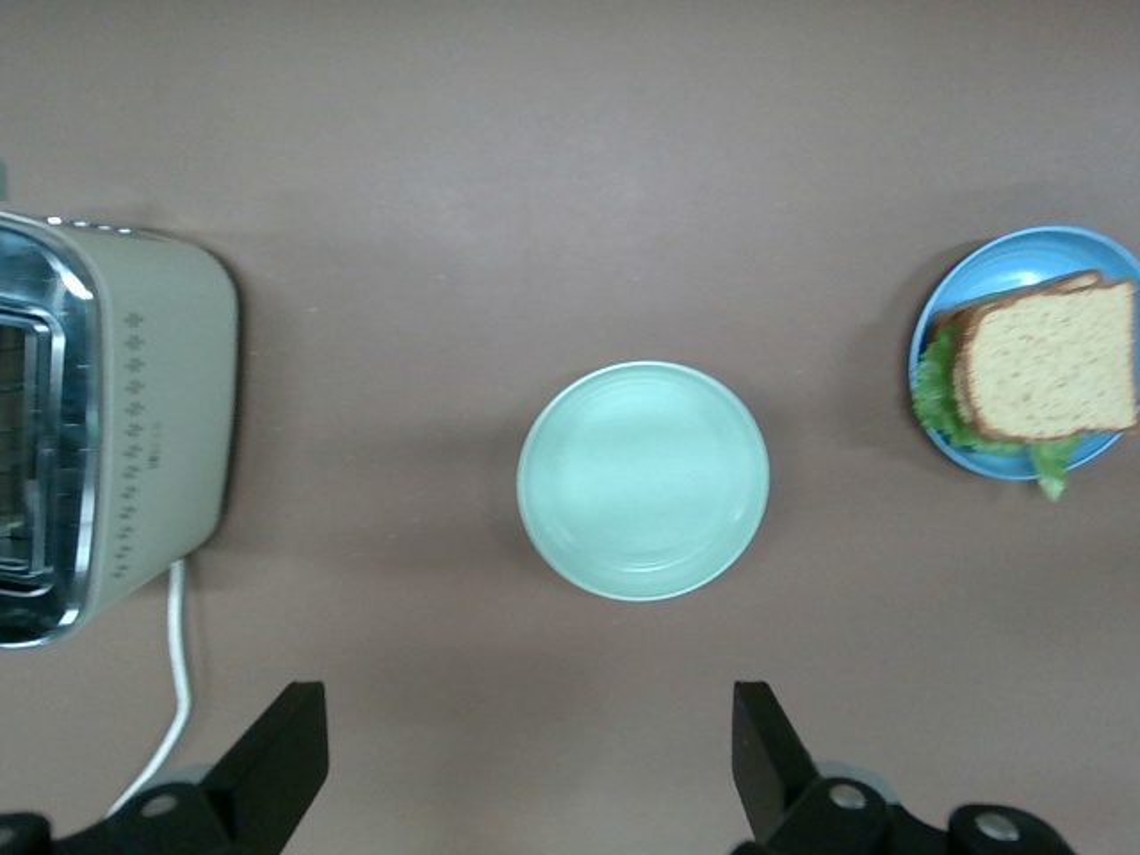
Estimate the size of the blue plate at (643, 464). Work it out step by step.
True size ≈ 20.3 cm
Edge pixels: (517, 480), (768, 480)
Size in pixels = 768 - 517 = 251 px
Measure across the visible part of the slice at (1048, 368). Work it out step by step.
True size ≈ 11.0 cm
Edge pixels: (1041, 289), (1055, 438)
Size in pixels = sqrt((1055 - 1041)^2 + (438 - 289)^2) = 150 px
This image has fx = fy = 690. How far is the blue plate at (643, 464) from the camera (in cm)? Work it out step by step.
Depth = focal length * true size / size in pixels = 690 * 20.3 / 251 = 55.8 cm
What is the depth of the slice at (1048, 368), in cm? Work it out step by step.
Depth = focal length * true size / size in pixels = 690 * 11.0 / 150 = 50.6 cm
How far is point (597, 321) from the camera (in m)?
0.550
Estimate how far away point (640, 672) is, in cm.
61.0
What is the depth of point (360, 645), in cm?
60.0
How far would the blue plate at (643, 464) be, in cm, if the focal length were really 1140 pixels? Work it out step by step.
Depth = focal length * true size / size in pixels = 1140 * 20.3 / 251 = 92.2 cm
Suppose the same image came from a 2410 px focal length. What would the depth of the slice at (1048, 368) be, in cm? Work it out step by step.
Depth = focal length * true size / size in pixels = 2410 * 11.0 / 150 = 176.7 cm
